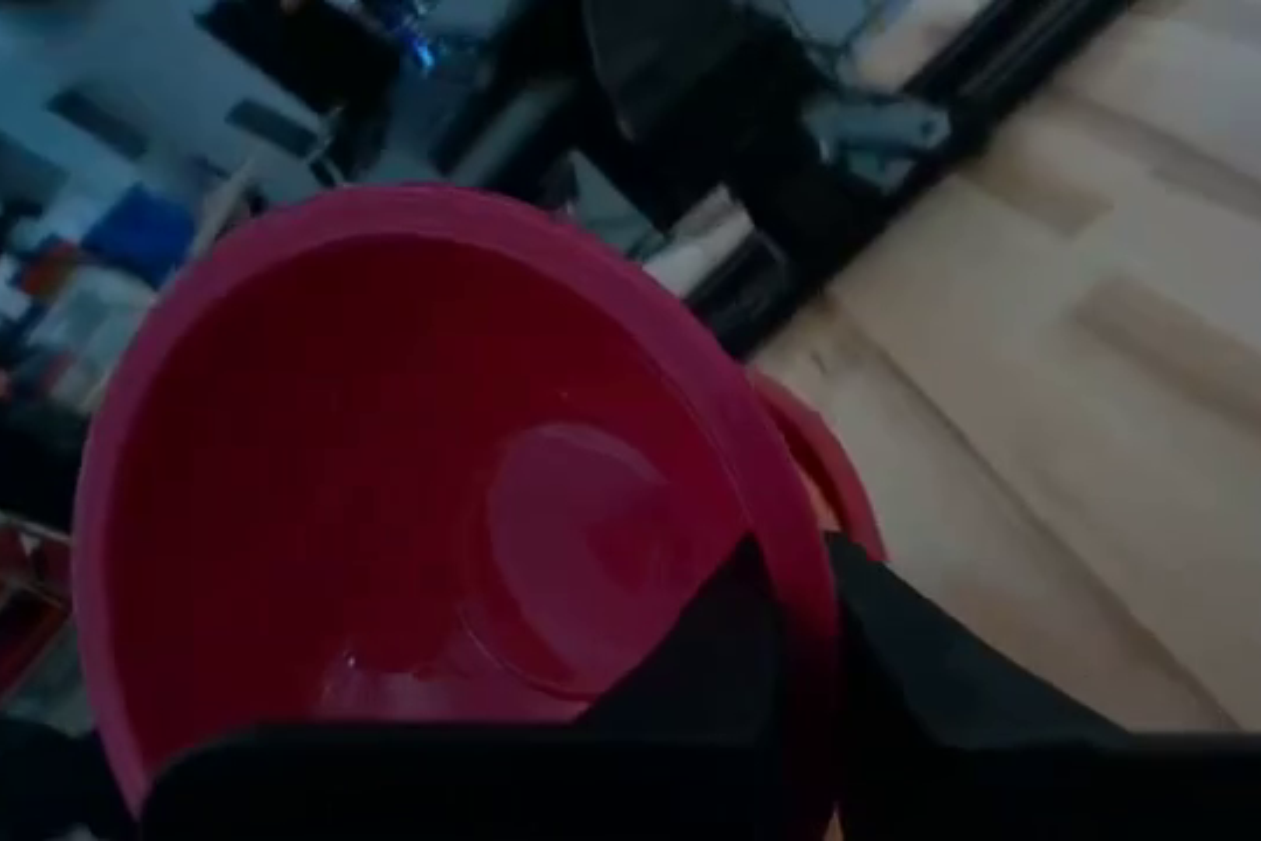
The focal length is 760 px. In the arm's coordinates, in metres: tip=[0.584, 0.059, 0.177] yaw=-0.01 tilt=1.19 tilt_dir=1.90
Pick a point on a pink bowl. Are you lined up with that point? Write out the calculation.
Pink bowl: pixel (414, 468)
Where the gripper would land if it went straight down: (1163, 804)
Offset right in the picture ≈ -0.063 m
Offset up in the picture ≈ 0.029 m
Picture right, in the arm's axes = (cos(yaw), sin(yaw)) = (cos(-0.01), sin(-0.01)) = (1.000, -0.010)
Picture up, in the arm's axes = (-sin(yaw), cos(yaw)) = (0.010, 1.000)
Move = offset right × picture right + offset up × picture up = -0.063 × (1.000, -0.010) + 0.029 × (0.010, 1.000) = (-0.063, 0.030) m
Target = tip + move = (0.584, 0.059) + (-0.063, 0.030) = (0.521, 0.089) m
Distance to move = √((-0.063)² + 0.030²) = 0.070 m
Lined up (within 0.02 m)? 0.070 ≥ 0.02, so no
